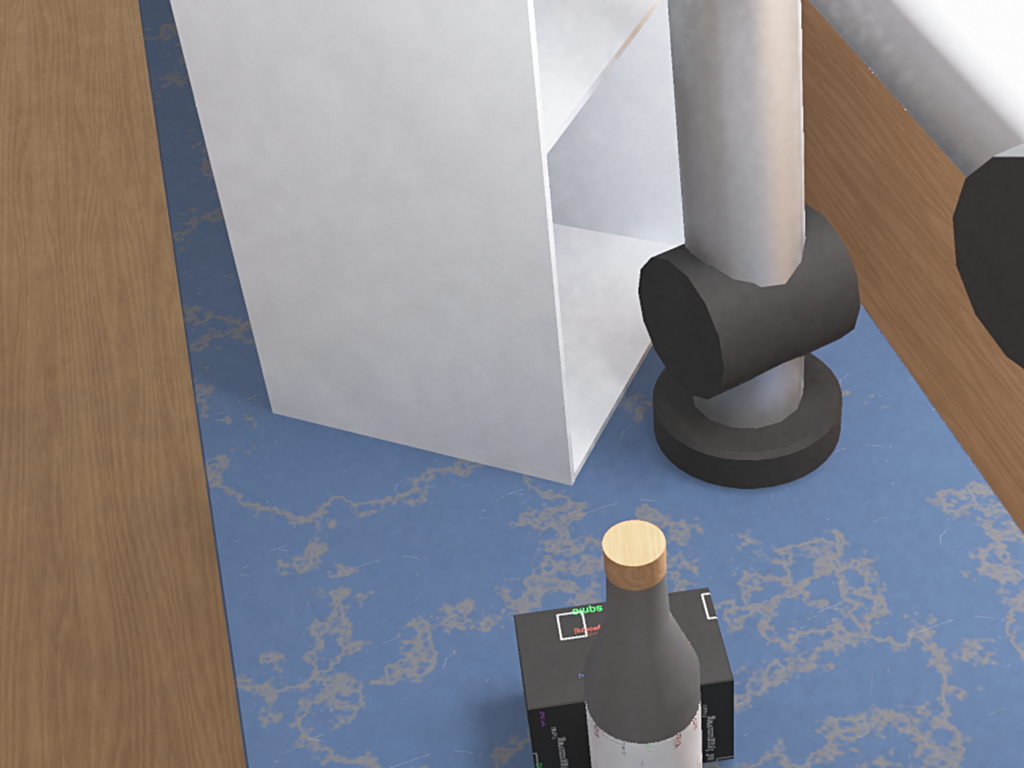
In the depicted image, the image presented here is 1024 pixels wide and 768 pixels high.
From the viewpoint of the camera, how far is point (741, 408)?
109.2 centimetres

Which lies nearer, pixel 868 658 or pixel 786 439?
pixel 868 658

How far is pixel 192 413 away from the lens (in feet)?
8.807

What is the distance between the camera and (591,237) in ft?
4.406

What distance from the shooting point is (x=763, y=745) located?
3.091ft

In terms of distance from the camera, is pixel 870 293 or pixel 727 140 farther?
pixel 870 293

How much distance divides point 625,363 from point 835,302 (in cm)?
21.1

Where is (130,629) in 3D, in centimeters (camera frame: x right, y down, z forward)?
(-55.7, 35.8, 232.3)

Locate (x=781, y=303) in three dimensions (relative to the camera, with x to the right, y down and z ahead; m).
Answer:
(0.174, -0.052, 1.030)

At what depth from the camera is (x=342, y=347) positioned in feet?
3.719

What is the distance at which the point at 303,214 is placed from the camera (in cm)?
106.5

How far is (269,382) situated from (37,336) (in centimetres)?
183.0

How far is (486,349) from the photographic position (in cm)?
107.3

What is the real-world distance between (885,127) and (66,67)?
2.510 metres

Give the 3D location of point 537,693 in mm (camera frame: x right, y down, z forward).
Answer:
(14, 174, 894)

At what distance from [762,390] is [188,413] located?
5.768 ft

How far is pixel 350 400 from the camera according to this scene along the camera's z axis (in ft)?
3.829

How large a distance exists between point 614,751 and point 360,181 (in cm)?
40.7

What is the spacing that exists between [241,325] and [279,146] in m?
0.298

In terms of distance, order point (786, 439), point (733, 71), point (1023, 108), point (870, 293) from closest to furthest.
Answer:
1. point (1023, 108)
2. point (733, 71)
3. point (786, 439)
4. point (870, 293)

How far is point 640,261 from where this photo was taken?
51.60 inches

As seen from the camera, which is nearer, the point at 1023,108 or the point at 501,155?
the point at 1023,108

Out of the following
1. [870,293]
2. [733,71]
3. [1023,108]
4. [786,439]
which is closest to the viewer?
[1023,108]
